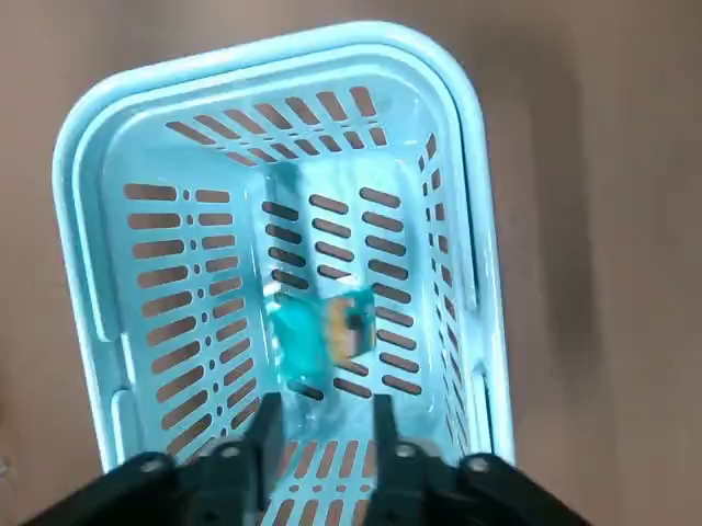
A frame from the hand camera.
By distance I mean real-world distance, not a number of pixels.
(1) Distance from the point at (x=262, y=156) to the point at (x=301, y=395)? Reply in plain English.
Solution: Straight-line distance, the point at (x=301, y=395) to the point at (x=262, y=156): 22.8 cm.
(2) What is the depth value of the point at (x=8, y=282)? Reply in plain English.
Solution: In camera coordinates, the point at (x=8, y=282) has a depth of 46.3 cm.
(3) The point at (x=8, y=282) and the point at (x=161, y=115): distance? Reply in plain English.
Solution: Going straight from the point at (x=8, y=282) to the point at (x=161, y=115) covers 36.4 cm.
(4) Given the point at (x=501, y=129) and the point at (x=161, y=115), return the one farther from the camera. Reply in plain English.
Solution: Of the two, the point at (x=501, y=129) and the point at (x=161, y=115), the farther is the point at (x=501, y=129).
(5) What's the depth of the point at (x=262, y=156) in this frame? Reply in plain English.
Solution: The point at (x=262, y=156) lies at roughly 36.7 cm from the camera.
